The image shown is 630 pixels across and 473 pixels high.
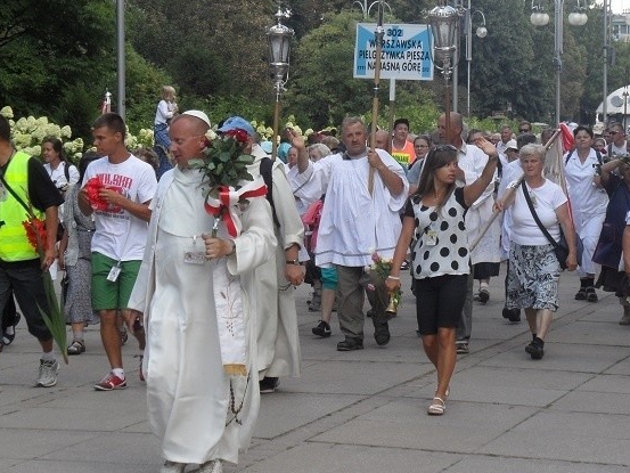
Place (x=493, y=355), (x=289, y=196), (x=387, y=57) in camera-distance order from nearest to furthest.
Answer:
1. (x=289, y=196)
2. (x=493, y=355)
3. (x=387, y=57)

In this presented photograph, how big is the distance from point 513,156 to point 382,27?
15.8 feet

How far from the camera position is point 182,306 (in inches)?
289

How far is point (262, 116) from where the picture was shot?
38.4 meters

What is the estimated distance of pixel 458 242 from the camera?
972cm

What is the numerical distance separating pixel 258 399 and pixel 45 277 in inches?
126

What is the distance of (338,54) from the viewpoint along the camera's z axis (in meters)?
52.1

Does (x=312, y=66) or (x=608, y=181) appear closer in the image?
(x=608, y=181)

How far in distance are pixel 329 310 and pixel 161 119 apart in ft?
43.0

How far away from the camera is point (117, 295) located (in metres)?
10.4

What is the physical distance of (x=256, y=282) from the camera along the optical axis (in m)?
7.83

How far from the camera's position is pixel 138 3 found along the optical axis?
61298 mm

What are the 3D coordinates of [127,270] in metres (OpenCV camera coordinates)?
(-1.31, 0.24, 10.40)

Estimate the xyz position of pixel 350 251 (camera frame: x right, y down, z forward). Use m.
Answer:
(0.30, 0.13, 12.70)

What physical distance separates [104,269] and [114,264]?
0.26 ft

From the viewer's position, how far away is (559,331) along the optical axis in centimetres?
1395

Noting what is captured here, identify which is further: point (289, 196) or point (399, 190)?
point (399, 190)

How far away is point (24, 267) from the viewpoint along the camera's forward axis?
404 inches

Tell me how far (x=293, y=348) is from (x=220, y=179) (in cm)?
305

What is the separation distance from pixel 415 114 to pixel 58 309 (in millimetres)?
30485

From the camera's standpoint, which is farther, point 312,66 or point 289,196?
point 312,66

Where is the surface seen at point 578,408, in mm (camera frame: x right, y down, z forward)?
(1709, 1118, 9614)

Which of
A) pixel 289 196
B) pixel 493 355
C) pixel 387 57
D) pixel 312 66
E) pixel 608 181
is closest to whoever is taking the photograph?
pixel 289 196
